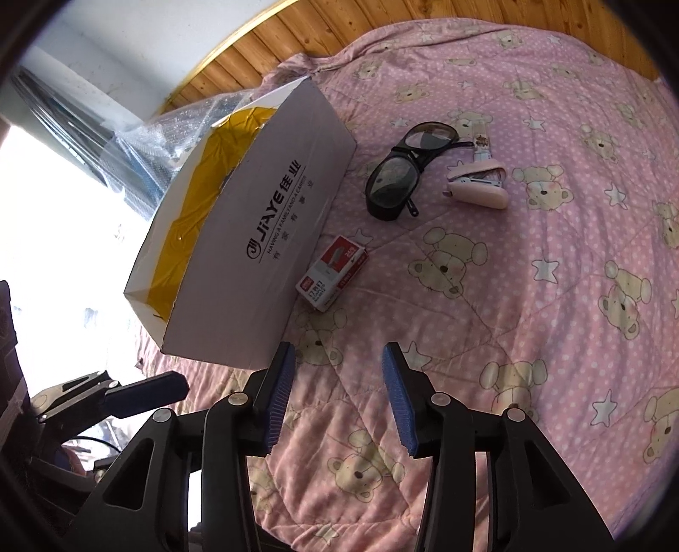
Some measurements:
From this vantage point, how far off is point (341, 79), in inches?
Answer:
about 15.2 inches
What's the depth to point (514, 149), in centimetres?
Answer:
about 20.1 centimetres
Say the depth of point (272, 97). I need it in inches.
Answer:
about 10.4 inches
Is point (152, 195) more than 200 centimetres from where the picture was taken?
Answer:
nope
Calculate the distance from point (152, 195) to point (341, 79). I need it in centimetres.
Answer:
about 91.3 centimetres
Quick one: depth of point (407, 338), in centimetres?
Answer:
about 19.9 centimetres
